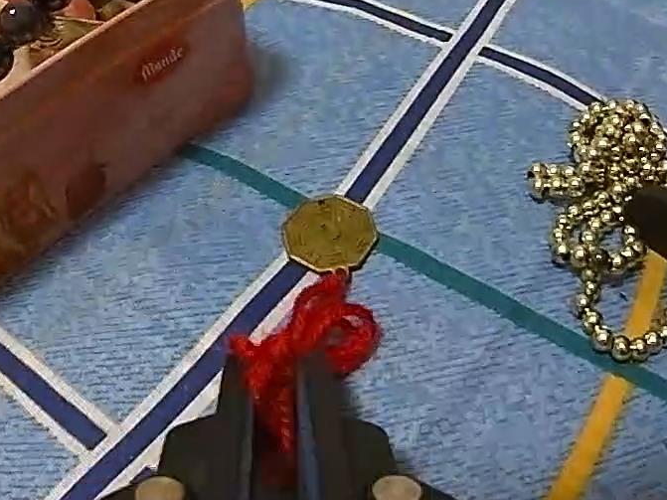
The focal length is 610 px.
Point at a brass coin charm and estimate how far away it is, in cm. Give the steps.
Pixel: (327, 232)
Endpoints: (282, 237), (376, 229)
Size in the image = √((376 - 282)² + (237 - 229)²) = 94 px
Actual size ≈ 2.3 cm
Distance = focal length × actual size / size in the image = 610 × 2.3 / 94 = 14.9 cm
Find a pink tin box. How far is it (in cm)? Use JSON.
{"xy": [24, 217], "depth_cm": 14.3}
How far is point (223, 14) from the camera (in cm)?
15.4
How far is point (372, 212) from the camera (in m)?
0.15
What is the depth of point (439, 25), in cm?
18.9
